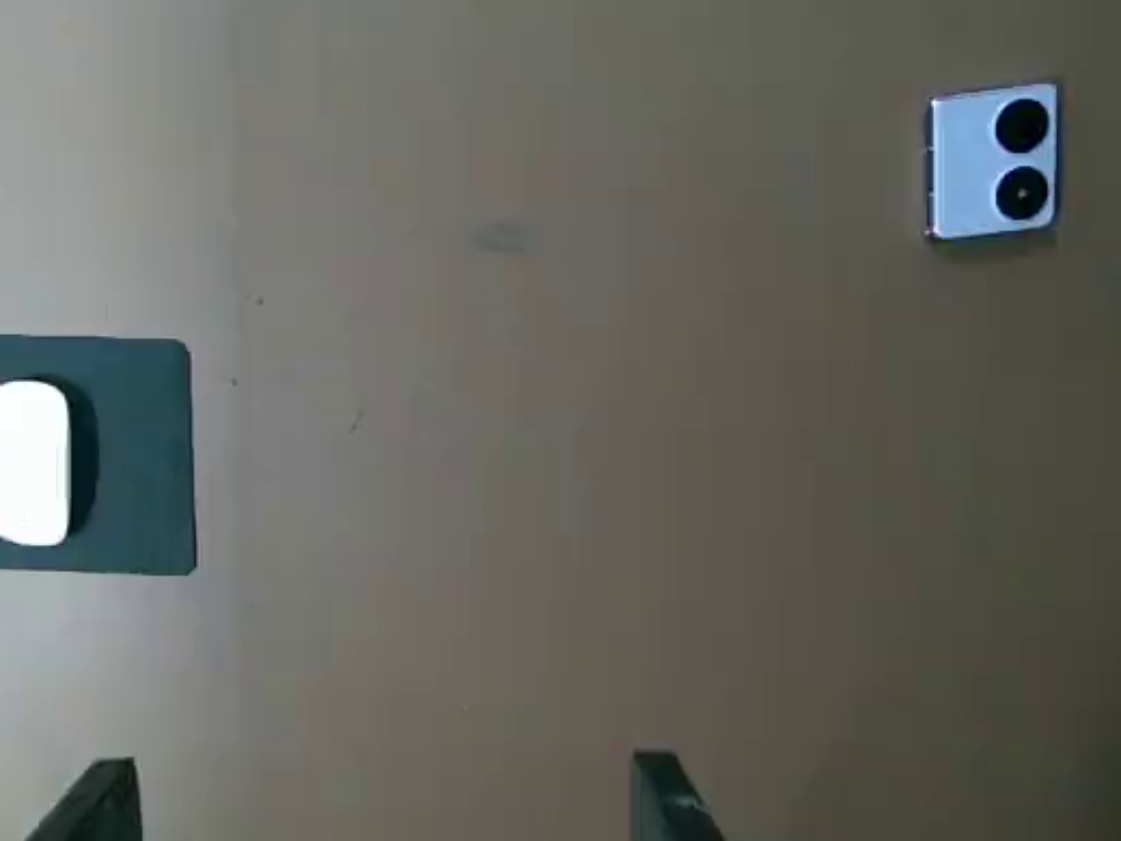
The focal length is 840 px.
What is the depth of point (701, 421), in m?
0.559
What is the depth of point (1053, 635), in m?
0.582
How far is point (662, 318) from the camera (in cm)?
54.7
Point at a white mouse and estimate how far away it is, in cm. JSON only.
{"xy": [26, 415], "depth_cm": 55.1}
